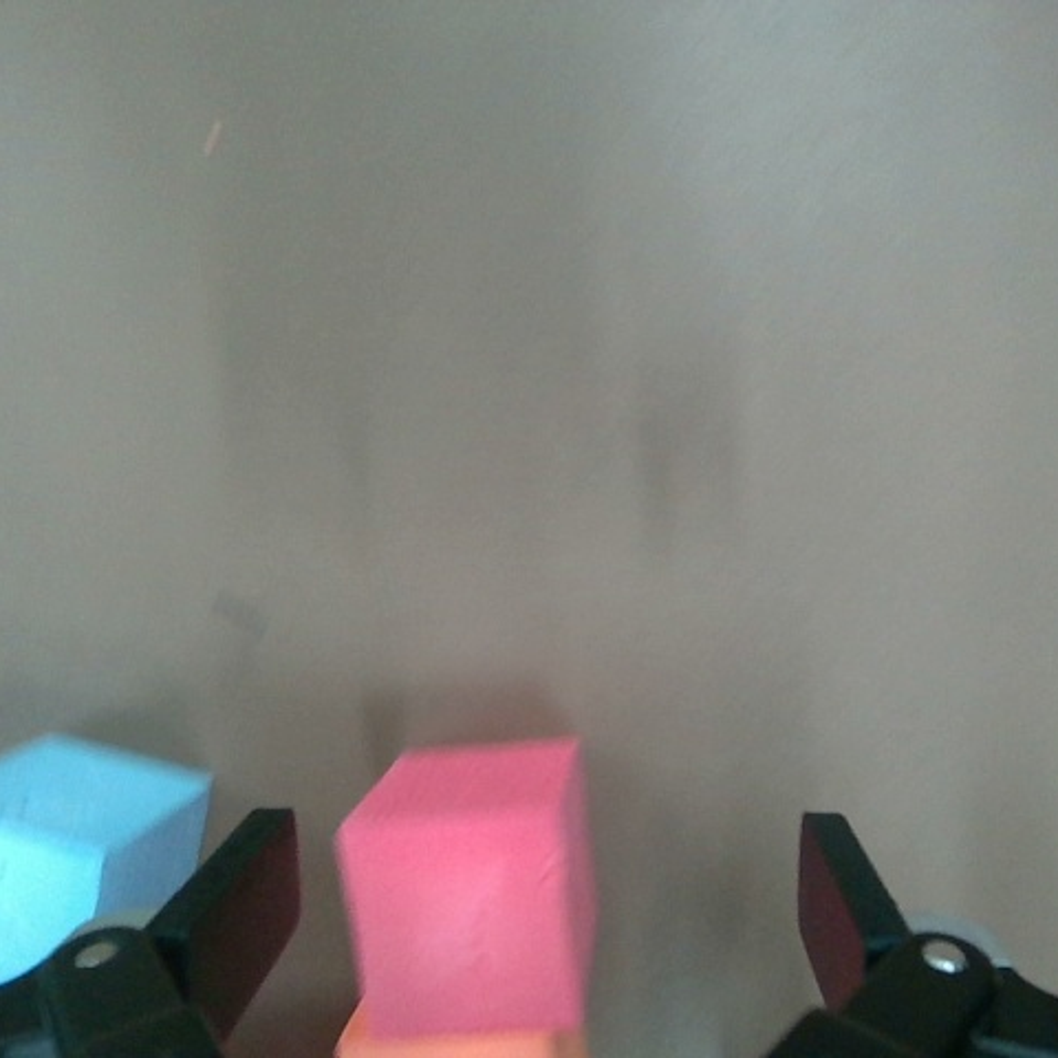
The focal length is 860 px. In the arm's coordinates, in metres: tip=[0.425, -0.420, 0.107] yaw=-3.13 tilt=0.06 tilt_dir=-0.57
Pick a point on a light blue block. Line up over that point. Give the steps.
Light blue block: at (62, 832)
Where the gripper would land: (588, 706)
Gap right in the image ≈ -0.148 m
Gap up in the image ≈ -0.022 m
Image right, in the arm's axes = (cos(yaw), sin(yaw)) = (cos(-3.13), sin(-3.13)) = (-1.000, -0.012)
Image up, in the arm's axes = (-sin(yaw), cos(yaw)) = (0.012, -1.000)
Move = gap right * image right + gap up * image up = -0.148 * (-1.000, -0.012) + (-0.022) * (0.012, -1.000) = (0.148, 0.024) m
New position = tip + move = (0.425, -0.420) + (0.148, 0.024) = (0.573, -0.396) m
Length of the move = sqrt(0.148^2 + 0.024^2) = 0.150 m
Lined up to begin with (within 0.02 m)? 0.150 >= 0.02, so no
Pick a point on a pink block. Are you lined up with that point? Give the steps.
Pink block: at (466, 849)
Where the gripper would land: (588, 706)
Gap right in the image ≈ -0.028 m
Gap up in the image ≈ -0.021 m
Image right, in the arm's axes = (cos(yaw), sin(yaw)) = (cos(-3.13), sin(-3.13)) = (-1.000, -0.012)
Image up, in the arm's axes = (-sin(yaw), cos(yaw)) = (0.012, -1.000)
Move = gap right * image right + gap up * image up = -0.028 * (-1.000, -0.012) + (-0.021) * (0.012, -1.000) = (0.028, 0.021) m
New position = tip + move = (0.425, -0.420) + (0.028, 0.021) = (0.453, -0.399) m
Length of the move = sqrt(0.028^2 + 0.021^2) = 0.035 m
Lined up (within 0.02 m)? 0.035 >= 0.02, so no
